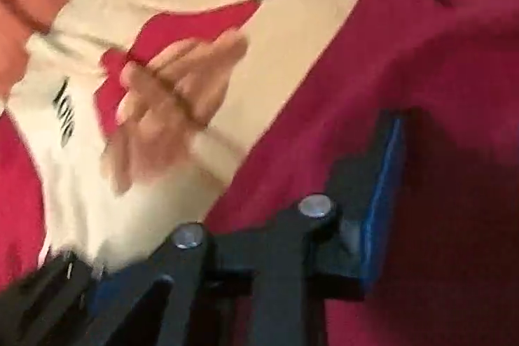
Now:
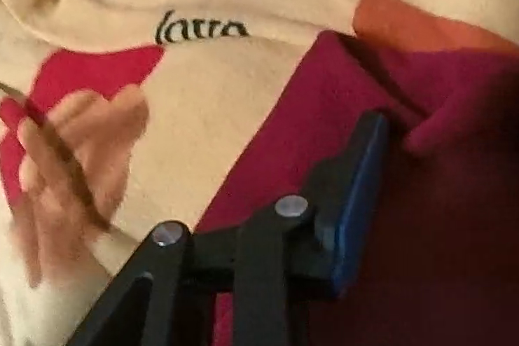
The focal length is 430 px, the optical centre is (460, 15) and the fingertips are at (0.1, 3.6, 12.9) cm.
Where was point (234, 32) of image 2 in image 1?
out of view
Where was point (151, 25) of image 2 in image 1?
out of view
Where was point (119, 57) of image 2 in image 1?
[218, 12]
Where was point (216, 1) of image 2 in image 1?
out of view
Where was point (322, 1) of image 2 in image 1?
out of view
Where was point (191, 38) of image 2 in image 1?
out of view
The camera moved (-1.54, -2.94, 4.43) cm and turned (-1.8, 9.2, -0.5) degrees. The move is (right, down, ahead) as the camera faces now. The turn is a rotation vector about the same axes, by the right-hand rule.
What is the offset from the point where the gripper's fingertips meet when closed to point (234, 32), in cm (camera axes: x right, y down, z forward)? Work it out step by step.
Match in image 1: out of view, so can't triangulate
Depth ≈ 14.9 cm
Right of the camera ≈ -8.7 cm
Down from the camera ≈ 0.7 cm
Offset = (right, down, depth) - fingertips = (-8.7, 0.7, 14.9) - (0.1, 3.6, 12.9) = (-8.8, -2.9, 2.0) cm
Between the fingers? no
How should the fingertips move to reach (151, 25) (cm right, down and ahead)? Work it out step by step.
Match in image 1: out of view, so can't triangulate
Depth ≈ 15.9 cm
Right of the camera ≈ -14.0 cm
Down from the camera ≈ 0.5 cm
Offset = (right, down, depth) - fingertips = (-14.0, 0.5, 15.9) - (0.1, 3.6, 12.9) = (-14.1, -3.1, 3.0) cm
Between the fingers? no
